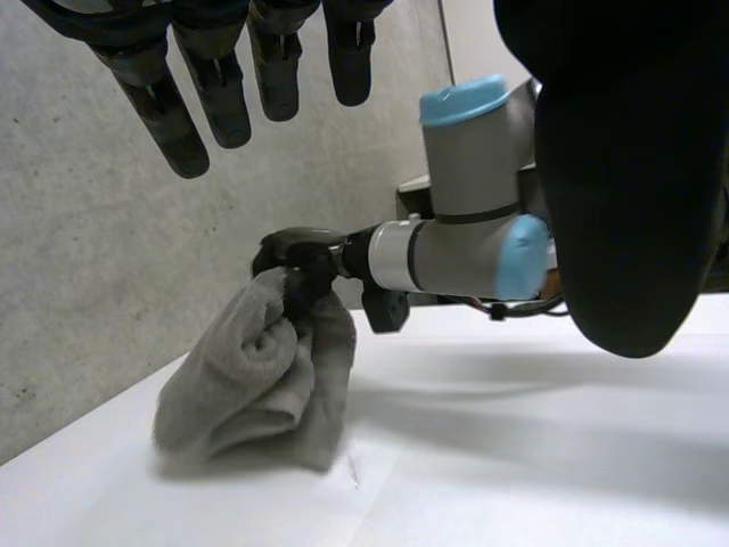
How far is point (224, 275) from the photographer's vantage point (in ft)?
3.189

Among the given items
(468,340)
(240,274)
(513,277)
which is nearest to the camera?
(513,277)

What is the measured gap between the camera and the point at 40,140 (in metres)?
0.665

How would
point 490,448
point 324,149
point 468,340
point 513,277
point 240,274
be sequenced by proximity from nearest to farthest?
1. point 513,277
2. point 490,448
3. point 468,340
4. point 240,274
5. point 324,149

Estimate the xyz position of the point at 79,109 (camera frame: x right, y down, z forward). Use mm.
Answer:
(-464, -272, 718)

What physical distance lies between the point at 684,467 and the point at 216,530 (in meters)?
0.375

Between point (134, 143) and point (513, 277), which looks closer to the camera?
point (513, 277)

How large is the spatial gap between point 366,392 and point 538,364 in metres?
0.206

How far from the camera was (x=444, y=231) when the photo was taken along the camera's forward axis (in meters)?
0.347

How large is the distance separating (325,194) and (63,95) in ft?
2.411

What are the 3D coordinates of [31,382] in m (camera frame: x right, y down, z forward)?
(-0.478, 0.150, 0.633)

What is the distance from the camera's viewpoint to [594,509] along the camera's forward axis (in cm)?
31.5

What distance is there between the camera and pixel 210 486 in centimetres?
44.2

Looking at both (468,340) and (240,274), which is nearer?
(468,340)

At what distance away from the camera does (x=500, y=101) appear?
0.306 m

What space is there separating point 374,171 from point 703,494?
1446 mm

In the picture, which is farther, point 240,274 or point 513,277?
point 240,274

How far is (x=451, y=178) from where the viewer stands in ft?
1.075

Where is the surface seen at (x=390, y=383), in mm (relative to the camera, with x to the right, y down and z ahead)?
(31, 133, 559)

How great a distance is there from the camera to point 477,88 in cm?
30.5

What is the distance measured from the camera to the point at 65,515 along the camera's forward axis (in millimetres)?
452

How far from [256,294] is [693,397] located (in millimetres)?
405

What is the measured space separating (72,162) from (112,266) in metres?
0.174
